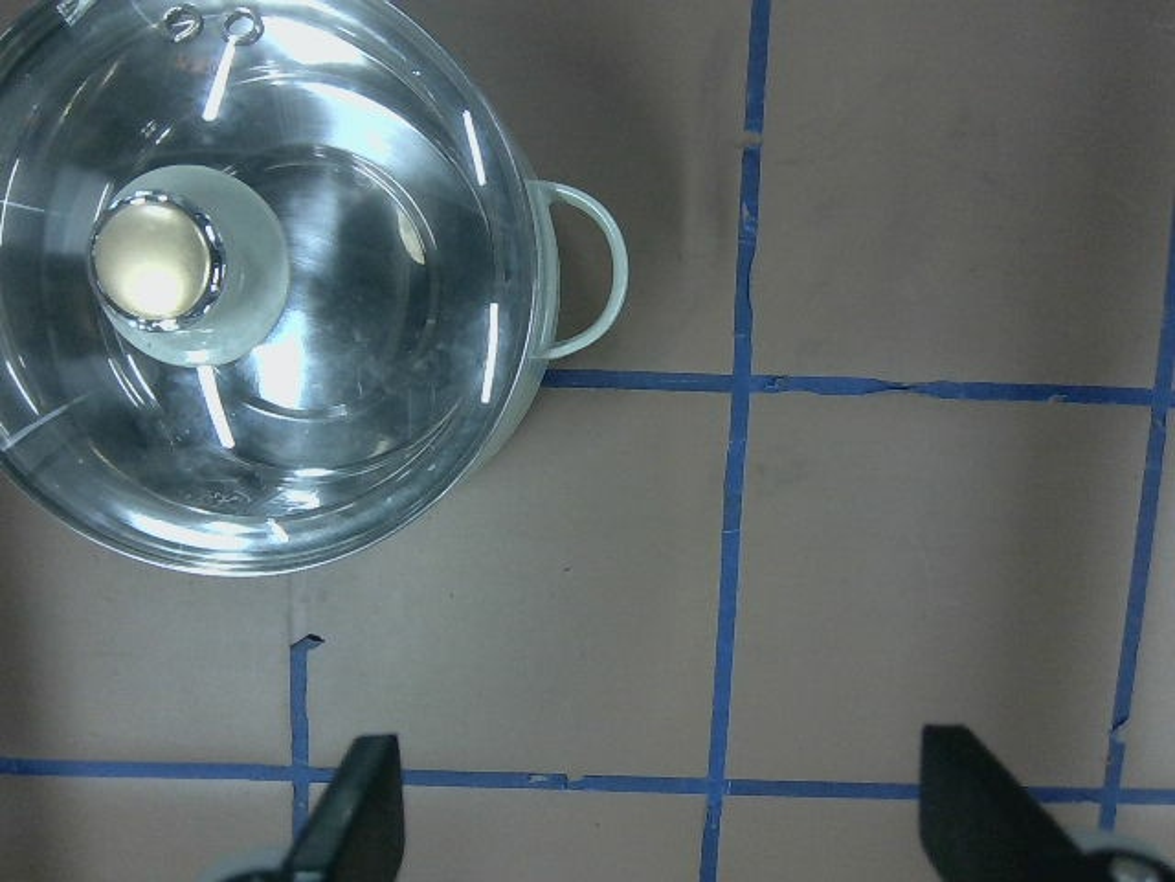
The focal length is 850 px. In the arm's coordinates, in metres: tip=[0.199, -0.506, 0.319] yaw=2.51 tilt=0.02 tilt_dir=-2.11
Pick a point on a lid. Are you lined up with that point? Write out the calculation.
Lid: pixel (329, 333)
Spot straight below the gripper: (616, 505)
Error right in the image ≈ -0.130 m
Error up in the image ≈ 0.093 m
Image right, in the arm's axes = (cos(yaw), sin(yaw)) = (cos(2.51), sin(2.51)) = (-0.807, 0.590)
Image up, in the arm's axes = (-sin(yaw), cos(yaw)) = (-0.590, -0.807)
Move = error right × image right + error up × image up = -0.130 × (-0.807, 0.590) + 0.093 × (-0.590, -0.807) = (0.050, -0.152) m
Target = tip + move = (0.199, -0.506) + (0.050, -0.152) = (0.249, -0.658) m
Distance to move = √(0.050² + (-0.152)²) = 0.160 m
Lined up (within 0.02 m)? 0.160 ≥ 0.02, so no
